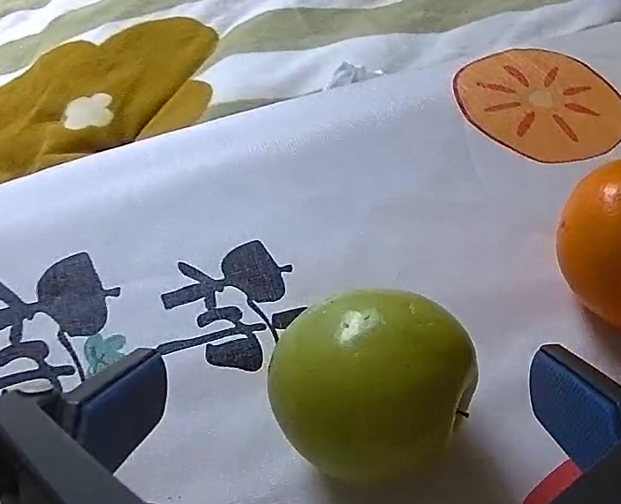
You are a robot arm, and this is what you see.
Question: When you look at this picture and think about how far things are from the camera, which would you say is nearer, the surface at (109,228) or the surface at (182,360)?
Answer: The surface at (182,360)

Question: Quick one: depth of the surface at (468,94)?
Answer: ~11.5 in

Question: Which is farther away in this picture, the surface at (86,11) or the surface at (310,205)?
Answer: The surface at (86,11)

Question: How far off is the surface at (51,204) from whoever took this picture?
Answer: ~10.3 in

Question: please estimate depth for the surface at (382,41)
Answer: ~24.7 in

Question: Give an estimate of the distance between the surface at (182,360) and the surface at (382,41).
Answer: ~19.5 in

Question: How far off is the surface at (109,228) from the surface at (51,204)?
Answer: ~1.3 in

